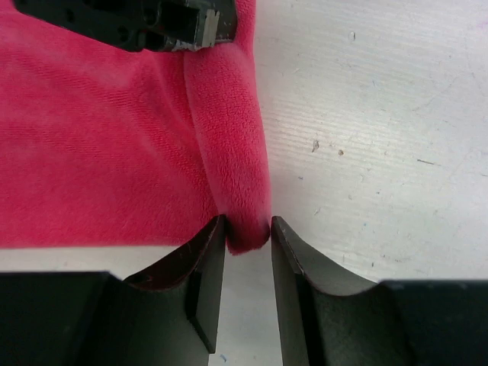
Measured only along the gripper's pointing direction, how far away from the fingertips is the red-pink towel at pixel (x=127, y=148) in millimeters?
49 millimeters

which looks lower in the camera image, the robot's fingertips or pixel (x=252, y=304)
pixel (x=252, y=304)

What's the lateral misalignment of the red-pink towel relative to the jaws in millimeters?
left: 71 millimeters

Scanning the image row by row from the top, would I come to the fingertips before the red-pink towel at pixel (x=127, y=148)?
no

